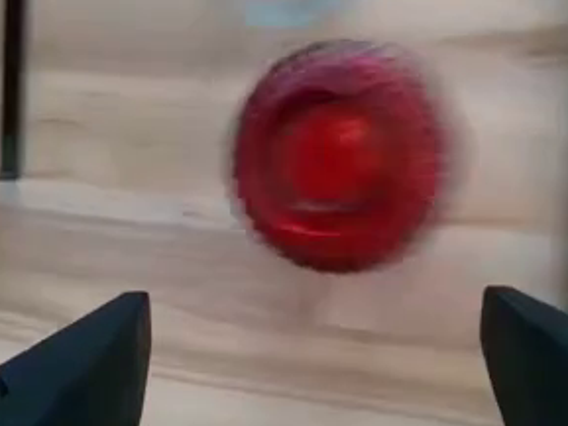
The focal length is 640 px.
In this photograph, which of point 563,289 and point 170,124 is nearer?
point 563,289

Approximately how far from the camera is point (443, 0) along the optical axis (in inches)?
9.33

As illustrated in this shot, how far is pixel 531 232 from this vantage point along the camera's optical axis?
23.9 cm

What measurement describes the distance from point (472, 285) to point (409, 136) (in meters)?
0.131

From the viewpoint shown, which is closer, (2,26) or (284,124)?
(284,124)

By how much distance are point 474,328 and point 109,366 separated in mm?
190

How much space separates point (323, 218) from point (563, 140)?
0.135 meters

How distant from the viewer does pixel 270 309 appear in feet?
0.843

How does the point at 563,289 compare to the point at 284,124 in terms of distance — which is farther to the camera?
the point at 563,289

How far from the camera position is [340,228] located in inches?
5.51

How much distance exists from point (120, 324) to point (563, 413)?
0.195 ft

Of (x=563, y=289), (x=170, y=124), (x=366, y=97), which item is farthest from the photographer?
(x=170, y=124)

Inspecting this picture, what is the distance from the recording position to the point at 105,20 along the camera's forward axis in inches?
10.22

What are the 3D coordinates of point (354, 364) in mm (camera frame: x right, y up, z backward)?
(28, -59, -253)

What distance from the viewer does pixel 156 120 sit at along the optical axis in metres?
0.259

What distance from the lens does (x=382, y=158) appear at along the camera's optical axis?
0.130 m

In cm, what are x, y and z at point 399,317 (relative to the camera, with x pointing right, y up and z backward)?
(4.5, -4.0, -24.9)

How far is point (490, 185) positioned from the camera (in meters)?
0.240

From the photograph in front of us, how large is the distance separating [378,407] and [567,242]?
3.73 inches

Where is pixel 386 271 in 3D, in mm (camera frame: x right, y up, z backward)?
(39, -23, -248)

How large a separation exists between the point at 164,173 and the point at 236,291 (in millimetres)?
57

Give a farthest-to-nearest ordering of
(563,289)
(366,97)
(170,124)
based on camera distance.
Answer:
1. (170,124)
2. (563,289)
3. (366,97)

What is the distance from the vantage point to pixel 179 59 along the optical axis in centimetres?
25.6
